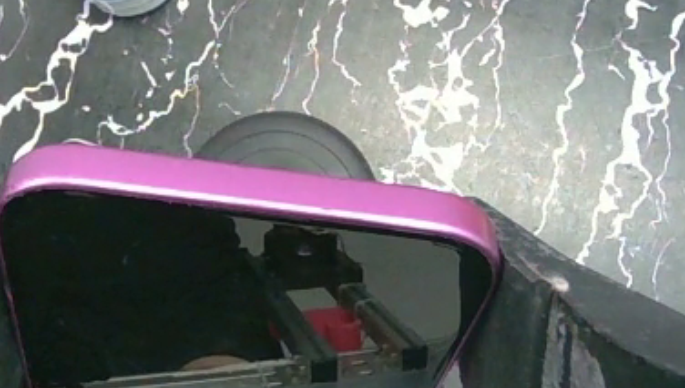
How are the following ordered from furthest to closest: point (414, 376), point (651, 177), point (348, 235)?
1. point (651, 177)
2. point (414, 376)
3. point (348, 235)

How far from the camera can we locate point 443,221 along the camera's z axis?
0.353 feet

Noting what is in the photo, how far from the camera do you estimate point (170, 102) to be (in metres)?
0.45

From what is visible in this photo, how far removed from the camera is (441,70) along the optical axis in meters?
0.44

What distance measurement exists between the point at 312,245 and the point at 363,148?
0.34 m

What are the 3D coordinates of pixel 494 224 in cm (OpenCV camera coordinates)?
(2.2, 0.4, 11.9)

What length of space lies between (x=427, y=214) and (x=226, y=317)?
0.04 metres

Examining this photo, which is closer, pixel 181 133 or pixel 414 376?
pixel 414 376

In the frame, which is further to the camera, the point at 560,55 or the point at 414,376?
the point at 560,55

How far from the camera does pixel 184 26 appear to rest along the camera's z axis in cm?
44.6

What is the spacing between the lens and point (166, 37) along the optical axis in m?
0.45

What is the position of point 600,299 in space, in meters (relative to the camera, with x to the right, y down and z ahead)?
(0.030, 0.012, 0.096)

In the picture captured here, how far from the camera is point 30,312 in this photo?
0.12 metres

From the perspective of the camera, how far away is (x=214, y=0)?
44.6cm

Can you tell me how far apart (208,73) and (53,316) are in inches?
13.39

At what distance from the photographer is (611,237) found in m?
0.44
